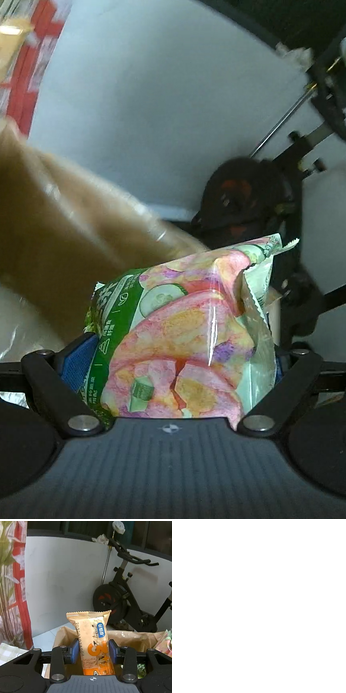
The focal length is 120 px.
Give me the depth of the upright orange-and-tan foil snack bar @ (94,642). 0.134 meters
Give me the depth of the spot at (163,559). 1.038 meters
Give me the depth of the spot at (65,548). 1.057 meters
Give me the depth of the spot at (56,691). 0.048 meters
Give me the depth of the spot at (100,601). 1.447 meters
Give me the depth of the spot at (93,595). 1.600 meters
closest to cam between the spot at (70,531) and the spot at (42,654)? The spot at (42,654)
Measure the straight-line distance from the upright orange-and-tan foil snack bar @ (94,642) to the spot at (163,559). 1.340 meters
